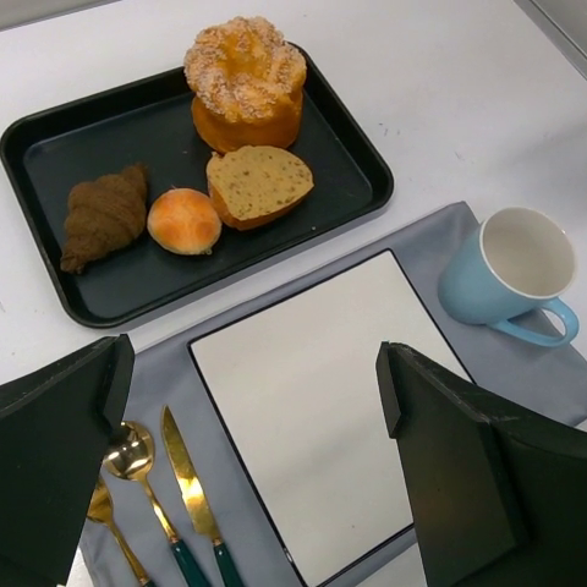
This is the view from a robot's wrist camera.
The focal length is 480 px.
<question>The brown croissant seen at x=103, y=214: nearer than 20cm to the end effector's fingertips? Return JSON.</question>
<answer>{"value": false}</answer>
